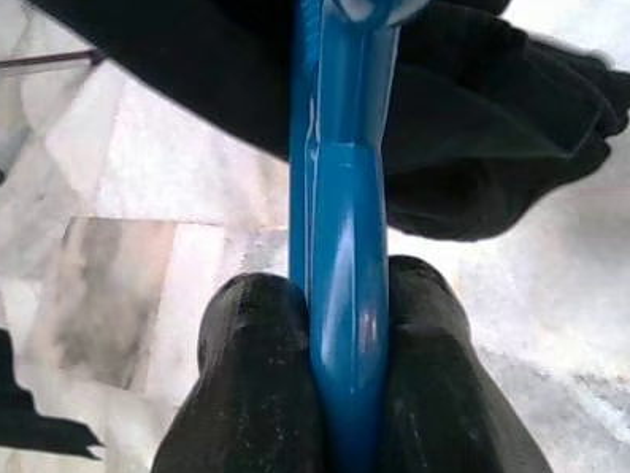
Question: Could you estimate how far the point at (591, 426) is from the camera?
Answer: 69.3 cm, roughly.

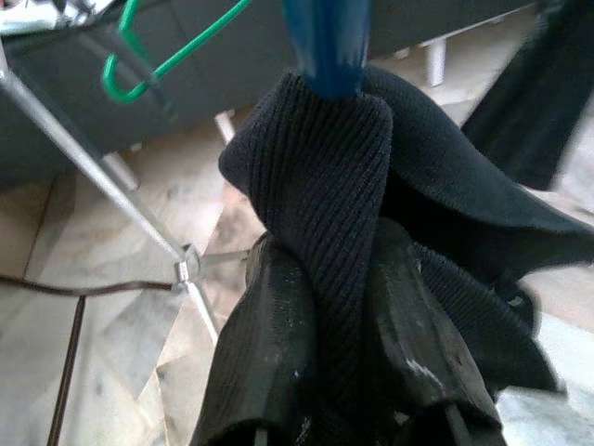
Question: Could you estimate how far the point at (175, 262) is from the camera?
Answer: 63.0 cm, roughly.

